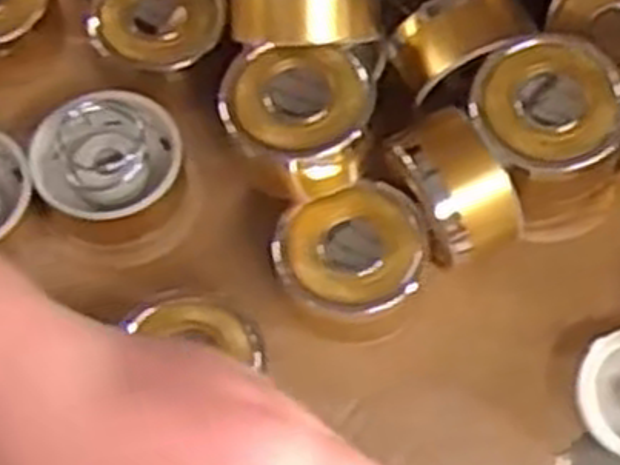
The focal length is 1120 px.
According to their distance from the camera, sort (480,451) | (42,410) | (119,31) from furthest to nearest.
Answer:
1. (119,31)
2. (480,451)
3. (42,410)

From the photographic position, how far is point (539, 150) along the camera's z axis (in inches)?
18.52

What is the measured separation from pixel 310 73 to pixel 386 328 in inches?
4.67

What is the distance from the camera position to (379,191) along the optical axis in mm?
508

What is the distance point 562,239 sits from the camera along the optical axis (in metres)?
0.521

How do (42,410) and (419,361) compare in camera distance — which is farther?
(419,361)

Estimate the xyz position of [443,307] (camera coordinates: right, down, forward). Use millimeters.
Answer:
(61, 34, 507)

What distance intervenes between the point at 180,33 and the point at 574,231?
0.212 m

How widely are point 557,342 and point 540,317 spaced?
0.046ft

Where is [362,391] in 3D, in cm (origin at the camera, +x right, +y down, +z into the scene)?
(2.3, 6.9, 48.6)

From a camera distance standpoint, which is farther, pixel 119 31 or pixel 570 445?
pixel 119 31

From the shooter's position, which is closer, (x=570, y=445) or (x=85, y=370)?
(x=85, y=370)

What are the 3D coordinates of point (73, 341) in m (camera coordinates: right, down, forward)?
(-0.068, 0.031, 0.325)

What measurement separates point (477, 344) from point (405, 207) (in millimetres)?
70

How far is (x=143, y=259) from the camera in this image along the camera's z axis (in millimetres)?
531

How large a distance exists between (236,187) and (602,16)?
0.191m

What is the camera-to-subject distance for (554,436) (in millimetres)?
479

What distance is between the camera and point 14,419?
1.029ft

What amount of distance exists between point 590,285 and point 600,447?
7.6cm

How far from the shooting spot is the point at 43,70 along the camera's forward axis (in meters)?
0.586

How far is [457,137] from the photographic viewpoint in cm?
48.4

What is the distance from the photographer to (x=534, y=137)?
0.472 m

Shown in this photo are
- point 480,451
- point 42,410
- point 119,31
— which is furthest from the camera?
point 119,31
